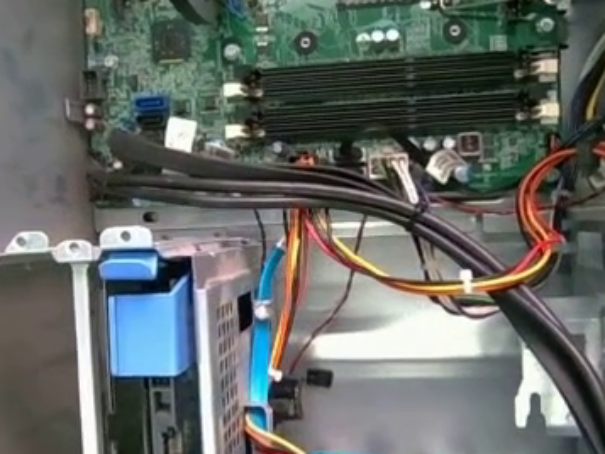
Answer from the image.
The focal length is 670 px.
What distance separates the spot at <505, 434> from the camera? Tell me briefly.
Roughly 351mm.
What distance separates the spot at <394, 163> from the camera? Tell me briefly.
Roughly 315mm.
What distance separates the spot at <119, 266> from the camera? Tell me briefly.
Roughly 209mm.
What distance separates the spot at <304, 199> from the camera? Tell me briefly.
Roughly 283mm.
